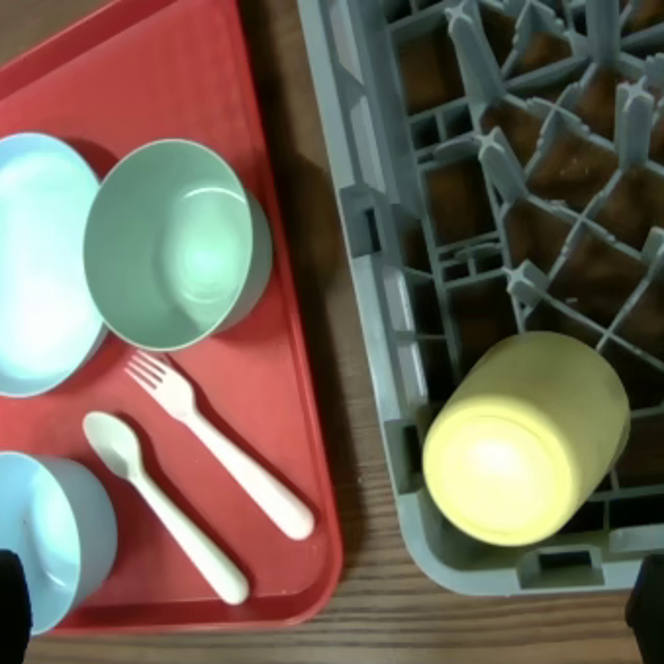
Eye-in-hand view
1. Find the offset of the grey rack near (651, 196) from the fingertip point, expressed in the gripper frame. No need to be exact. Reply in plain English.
Travel 6 inches right, 1 inch up and 9 inches forward.
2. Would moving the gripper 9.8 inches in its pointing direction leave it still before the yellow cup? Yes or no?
no
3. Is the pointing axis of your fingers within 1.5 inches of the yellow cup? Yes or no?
no
